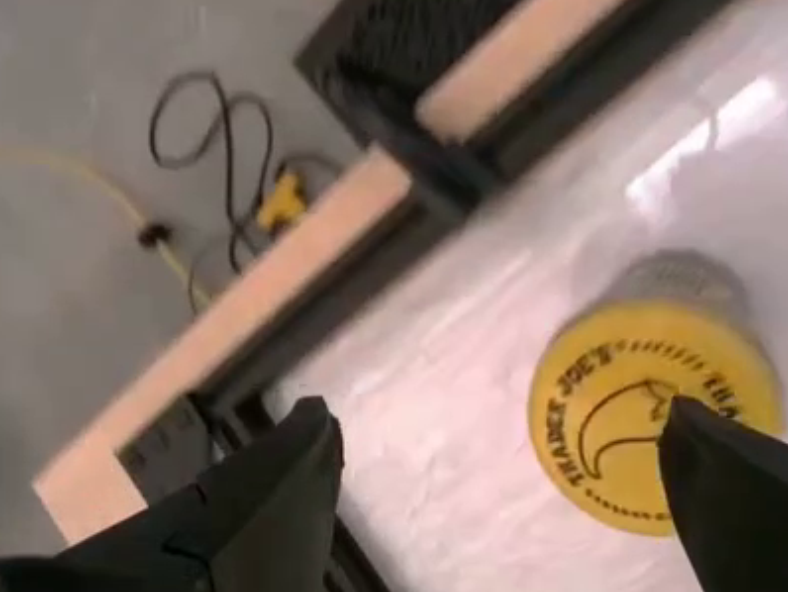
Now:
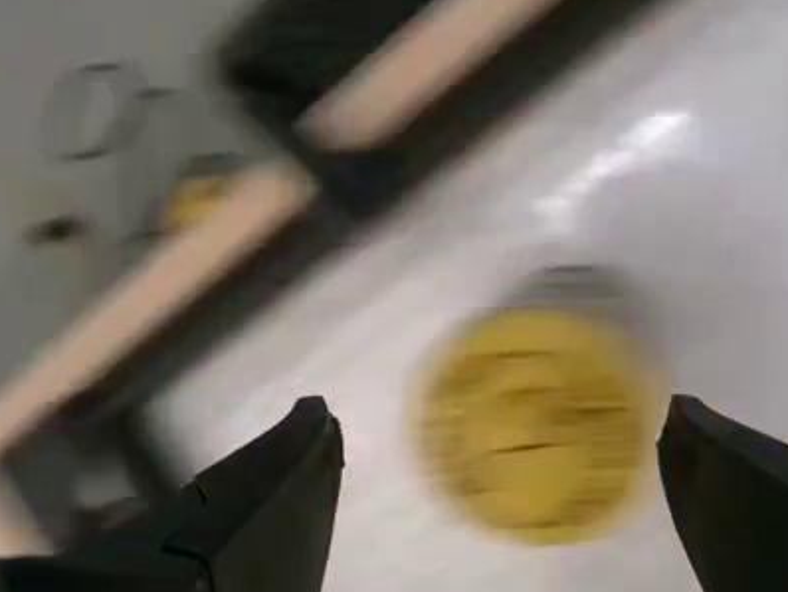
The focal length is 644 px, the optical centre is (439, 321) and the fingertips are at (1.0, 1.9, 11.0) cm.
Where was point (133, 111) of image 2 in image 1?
[226, 120]
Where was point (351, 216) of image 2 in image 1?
[457, 203]
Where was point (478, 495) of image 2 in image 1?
[586, 485]
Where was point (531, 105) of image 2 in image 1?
[624, 91]
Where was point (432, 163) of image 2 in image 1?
[528, 151]
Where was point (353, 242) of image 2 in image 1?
[462, 229]
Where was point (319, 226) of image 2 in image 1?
[426, 215]
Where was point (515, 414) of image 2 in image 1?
[628, 402]
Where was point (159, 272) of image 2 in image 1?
[274, 261]
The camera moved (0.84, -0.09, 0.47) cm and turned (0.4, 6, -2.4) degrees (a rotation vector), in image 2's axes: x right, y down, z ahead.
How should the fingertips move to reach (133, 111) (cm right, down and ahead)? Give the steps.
In image 1: (226, 120)
Lens distortion: small, but there's too little parallax to triangulate reliably
Depth by eye ≈ 27.8 cm
Right of the camera = (x - centre x) * depth / focal length = (133 - 439) * 27.8 / 644 = -13.2 cm
Down from the camera = (y - centre y) * depth / focal length = (111 - 321) * 27.8 / 644 = -9.1 cm
Offset = (right, down, depth) - fingertips = (-13.2, -9.1, 27.8) - (1.0, 1.9, 11.0) = (-14.2, -11.0, 16.8) cm
Between the fingers? no
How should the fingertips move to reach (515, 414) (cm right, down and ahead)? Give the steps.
In image 1: (628, 402)
Lens distortion: small
Without the rotation = (628, 402) rotated by (-0.4, -6, 2.4) degrees = (553, 411)
Shift in x = 553 - 515 = 38 px
Pixels from centre = 553 - 439 = 114 px
Depth = (focal length * move right - pixels from centre * move ahead) / shift = (644 * 0.84 - 114 * 0.47) / 38 = (540.96 - 53.58) / 38 = 487.38 / 38 = 12.8 cm
Right of the camera = (x - centre x) * depth / focal length = (515 - 439) * 12.8 / 644 = 1.5 cm
Down from the camera = (y - centre y) * depth / focal length = (414 - 321) * 12.8 / 644 = 1.8 cm
Offset = (right, down, depth) - fingertips = (1.5, 1.8, 12.8) - (1.0, 1.9, 11.0) = (0.5, -0.1, 1.8) cm
Between the fingers? no
